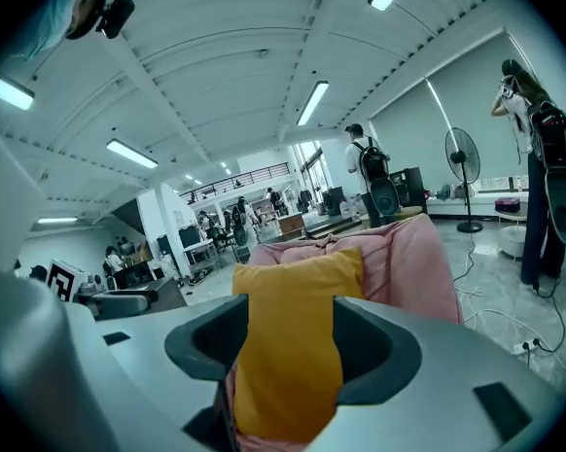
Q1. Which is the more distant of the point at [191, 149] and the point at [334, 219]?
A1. Checking the point at [191, 149] against the point at [334, 219], the farther from the camera turns out to be the point at [334, 219].

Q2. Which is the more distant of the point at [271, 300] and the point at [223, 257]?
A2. Checking the point at [271, 300] against the point at [223, 257], the farther from the camera turns out to be the point at [223, 257].

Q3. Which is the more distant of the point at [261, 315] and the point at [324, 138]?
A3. Checking the point at [261, 315] against the point at [324, 138], the farther from the camera turns out to be the point at [324, 138].

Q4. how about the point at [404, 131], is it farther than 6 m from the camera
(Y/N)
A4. N.

